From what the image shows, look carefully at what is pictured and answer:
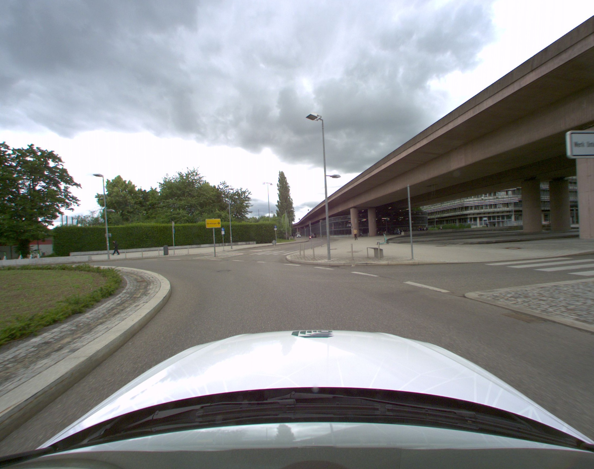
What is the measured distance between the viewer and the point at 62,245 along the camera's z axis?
33872 mm

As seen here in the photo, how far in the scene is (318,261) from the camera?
46.2ft

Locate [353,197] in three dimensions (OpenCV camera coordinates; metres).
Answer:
(14.23, -9.24, 62.44)

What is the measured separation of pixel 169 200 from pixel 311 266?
131 ft

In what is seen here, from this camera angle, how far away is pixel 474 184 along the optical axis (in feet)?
140

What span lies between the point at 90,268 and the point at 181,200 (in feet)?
111

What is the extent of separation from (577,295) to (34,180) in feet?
158

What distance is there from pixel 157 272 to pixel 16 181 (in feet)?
101

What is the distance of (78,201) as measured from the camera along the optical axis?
125ft

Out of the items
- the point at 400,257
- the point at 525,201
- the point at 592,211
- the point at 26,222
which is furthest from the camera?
the point at 525,201

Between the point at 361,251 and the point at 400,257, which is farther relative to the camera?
the point at 361,251

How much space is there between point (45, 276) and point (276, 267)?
10758 mm

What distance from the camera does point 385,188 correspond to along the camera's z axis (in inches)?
1735

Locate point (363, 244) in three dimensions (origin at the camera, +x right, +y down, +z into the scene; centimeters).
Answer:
(750, 108, 2780)

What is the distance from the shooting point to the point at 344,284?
25.3ft

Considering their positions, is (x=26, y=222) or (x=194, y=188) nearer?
(x=26, y=222)

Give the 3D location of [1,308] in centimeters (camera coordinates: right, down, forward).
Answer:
(-687, 170, 615)

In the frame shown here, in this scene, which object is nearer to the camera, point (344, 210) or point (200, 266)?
point (200, 266)

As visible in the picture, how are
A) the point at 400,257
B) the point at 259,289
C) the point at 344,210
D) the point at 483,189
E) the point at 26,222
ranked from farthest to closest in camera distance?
1. the point at 344,210
2. the point at 483,189
3. the point at 26,222
4. the point at 400,257
5. the point at 259,289

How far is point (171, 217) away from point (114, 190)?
1306cm

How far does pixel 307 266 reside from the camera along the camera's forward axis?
1343 centimetres

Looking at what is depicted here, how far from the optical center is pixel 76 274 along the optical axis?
42.2ft

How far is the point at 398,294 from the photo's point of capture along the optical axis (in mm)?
6021
